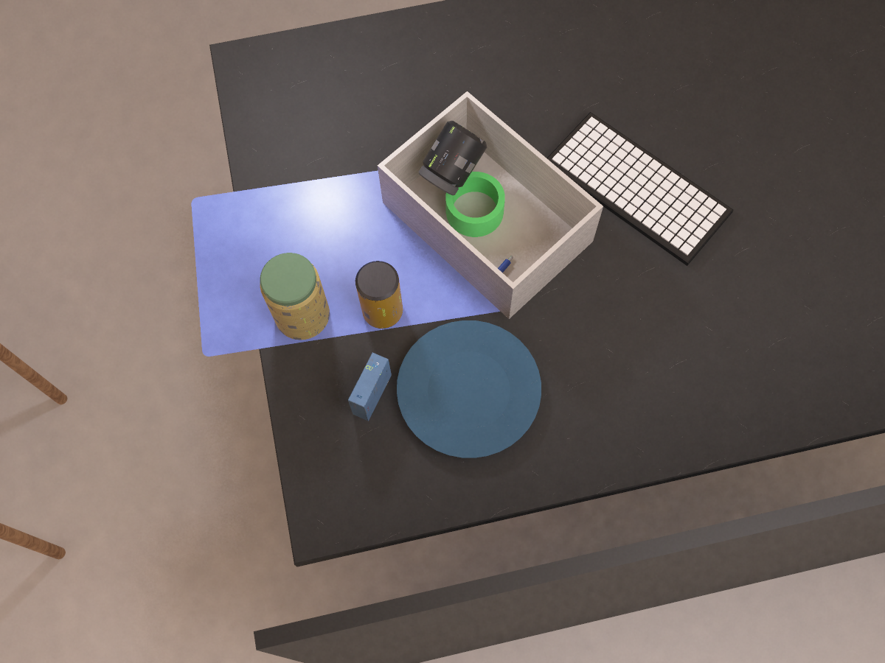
The point at (293,306) lies at roughly 1.40 m from the camera.
In camera coordinates, the can at (379,294) has a depth of 1.42 m.
The z-distance from the camera to the plate at (469,389) is 1.48 m.
In this image, the depth of the point at (411,194) is roughly 1.48 m.
Seen from the camera, the jar at (452,158) lies at a depth of 1.49 m.
Measured from the camera, the point at (464,26) is 1.74 m away.
